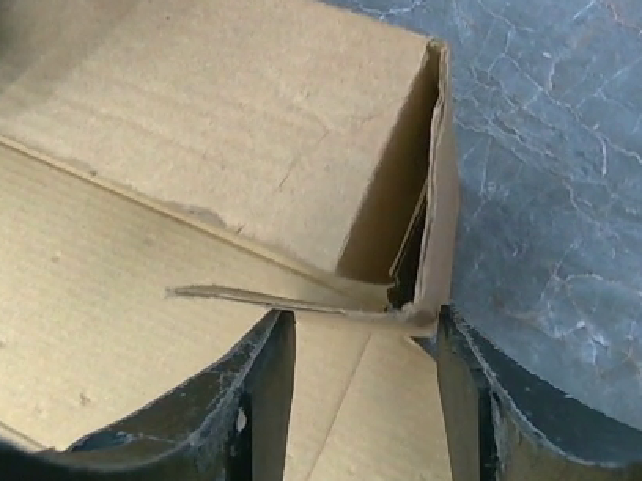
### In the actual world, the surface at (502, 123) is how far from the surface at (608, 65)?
roughly 39mm

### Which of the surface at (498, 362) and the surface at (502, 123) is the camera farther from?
the surface at (502, 123)

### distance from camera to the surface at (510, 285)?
roughly 191mm

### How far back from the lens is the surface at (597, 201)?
roughly 189mm

